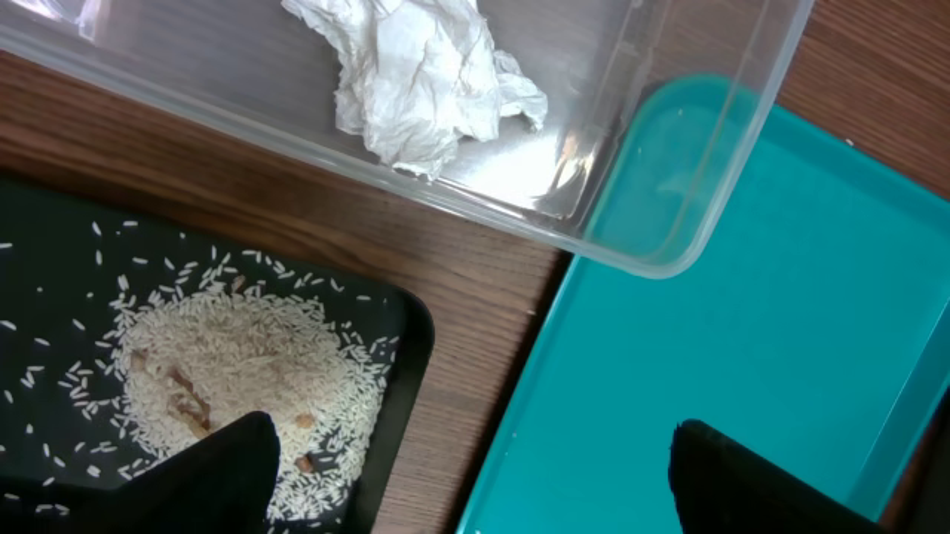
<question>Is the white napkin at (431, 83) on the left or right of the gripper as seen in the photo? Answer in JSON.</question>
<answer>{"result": "left"}</answer>
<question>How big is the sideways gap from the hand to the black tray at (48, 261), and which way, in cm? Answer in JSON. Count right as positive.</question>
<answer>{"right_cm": -20.3}</answer>
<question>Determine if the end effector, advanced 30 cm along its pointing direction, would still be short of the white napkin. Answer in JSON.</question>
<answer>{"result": false}</answer>
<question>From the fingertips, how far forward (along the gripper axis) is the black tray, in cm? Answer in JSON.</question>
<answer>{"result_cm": 13.3}</answer>
